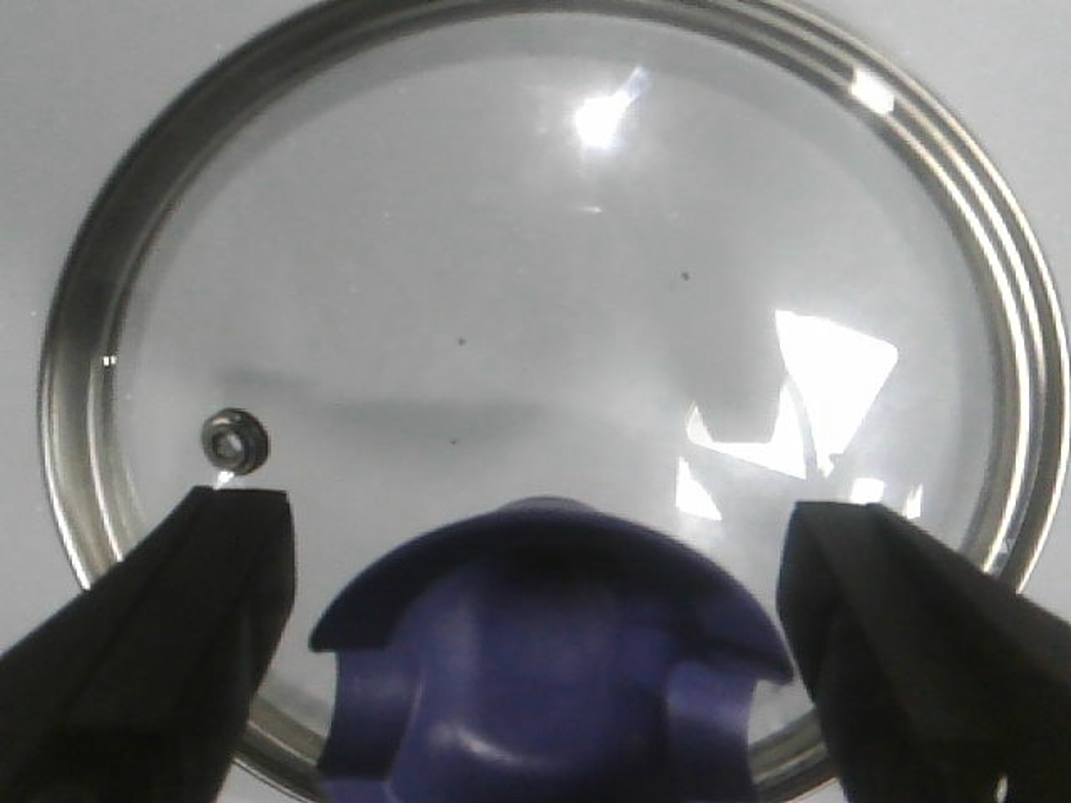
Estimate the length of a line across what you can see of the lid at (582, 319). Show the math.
Physical size ≈ 16.8 cm
Endpoints: (50, 482), (1004, 191)
Size in the image = √((1004 - 50)² + (482 - 191)²) = 997 px
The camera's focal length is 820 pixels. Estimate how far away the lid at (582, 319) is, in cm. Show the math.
Distance from the camera = focal length × physical size / size in the image = 820 × 16.8 / 997 = 13.8 cm
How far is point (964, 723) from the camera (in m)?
0.070
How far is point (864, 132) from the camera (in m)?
0.127
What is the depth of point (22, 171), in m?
0.132
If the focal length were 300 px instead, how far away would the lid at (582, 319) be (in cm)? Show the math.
Distance from the camera = focal length × physical size / size in the image = 300 × 16.8 / 997 = 5.1 cm
